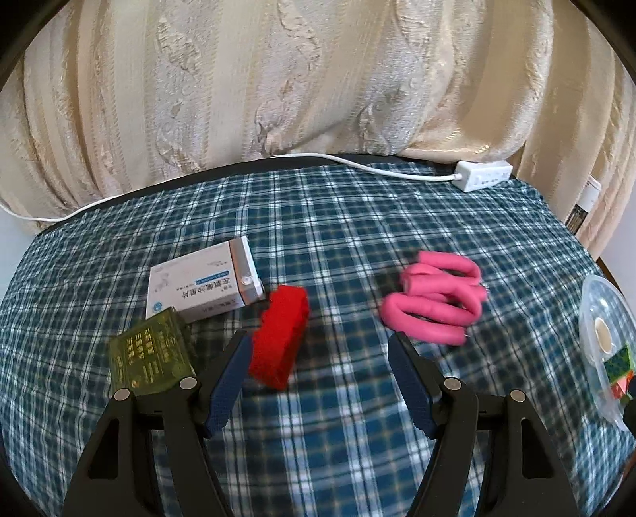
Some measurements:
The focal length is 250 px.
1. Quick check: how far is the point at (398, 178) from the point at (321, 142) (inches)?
5.4 inches
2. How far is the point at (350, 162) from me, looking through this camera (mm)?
347 millimetres
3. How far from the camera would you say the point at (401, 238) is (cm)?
24.8 centimetres
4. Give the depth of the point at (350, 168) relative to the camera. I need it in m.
0.356 metres
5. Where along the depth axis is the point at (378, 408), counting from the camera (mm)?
137 millimetres
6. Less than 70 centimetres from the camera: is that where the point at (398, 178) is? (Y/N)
Y
